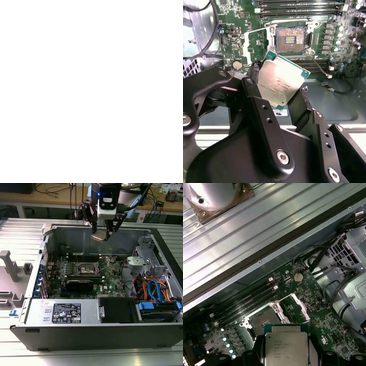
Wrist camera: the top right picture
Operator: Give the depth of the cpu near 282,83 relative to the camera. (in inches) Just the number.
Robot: 5.8
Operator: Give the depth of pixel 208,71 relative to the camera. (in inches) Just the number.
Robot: 3.9
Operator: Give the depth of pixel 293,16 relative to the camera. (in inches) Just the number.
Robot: 10.8
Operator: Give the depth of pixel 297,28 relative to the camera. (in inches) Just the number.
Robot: 11.3
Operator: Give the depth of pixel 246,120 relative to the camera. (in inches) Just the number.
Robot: 3.6
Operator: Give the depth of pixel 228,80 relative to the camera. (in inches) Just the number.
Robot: 4.1
